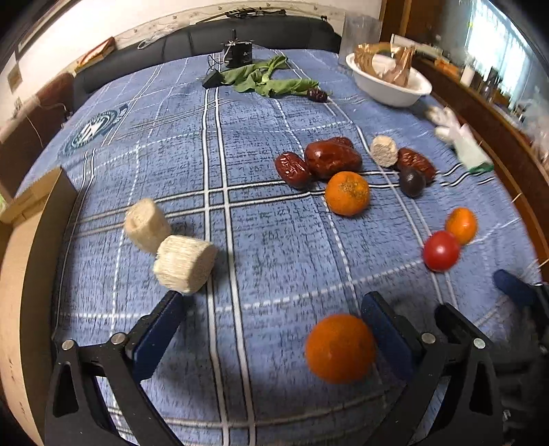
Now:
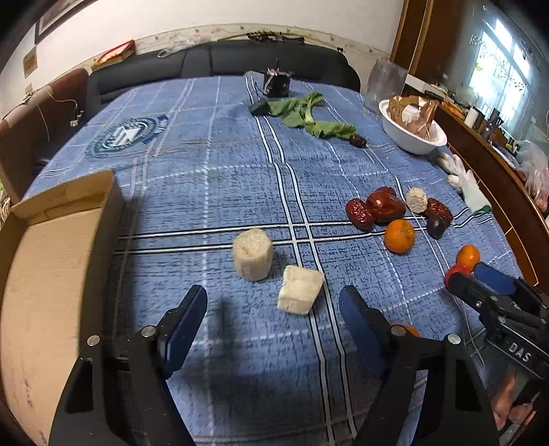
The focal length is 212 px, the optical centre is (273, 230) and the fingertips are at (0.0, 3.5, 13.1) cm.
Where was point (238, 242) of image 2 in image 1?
[128, 215]
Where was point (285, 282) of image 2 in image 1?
[159, 255]
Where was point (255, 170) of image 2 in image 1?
[180, 140]
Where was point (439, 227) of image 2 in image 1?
[414, 183]
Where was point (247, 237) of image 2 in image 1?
[136, 208]
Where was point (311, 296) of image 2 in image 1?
[182, 272]
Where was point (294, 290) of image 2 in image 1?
[166, 264]
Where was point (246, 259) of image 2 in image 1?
[130, 231]
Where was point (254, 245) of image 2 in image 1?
[139, 216]
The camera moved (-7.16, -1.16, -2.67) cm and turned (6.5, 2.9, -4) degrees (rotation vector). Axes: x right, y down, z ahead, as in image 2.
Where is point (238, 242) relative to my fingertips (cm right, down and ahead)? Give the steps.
Same point in image 1: (128, 215)
Lens distortion: too large to triangulate
Depth ≈ 13.0 cm
Right of the camera = (x - centre x) * depth / focal length = (238 - 273) * 13.0 / 212 = -2.1 cm
Down from the camera = (y - centre y) * depth / focal length = (242 - 230) * 13.0 / 212 = 0.7 cm
From the fingertips = (right, down, depth) - fingertips = (-2.1, 0.7, 13.0) - (0.0, 3.5, 13.1) = (-2.1, -2.8, -0.1) cm
Is that point where the fingertips would close? no
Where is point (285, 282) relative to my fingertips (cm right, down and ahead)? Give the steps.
Same point in image 1: (159, 255)
Lens distortion: too large to triangulate
Depth ≈ 12.0 cm
Right of the camera = (x - centre x) * depth / focal length = (285 - 273) * 12.0 / 212 = 0.7 cm
Down from the camera = (y - centre y) * depth / focal length = (282 - 230) * 12.0 / 212 = 2.9 cm
From the fingertips = (right, down, depth) - fingertips = (0.7, 2.9, 12.0) - (0.0, 3.5, 13.1) = (0.7, -0.6, -1.1) cm
Is that point where the fingertips would close? yes
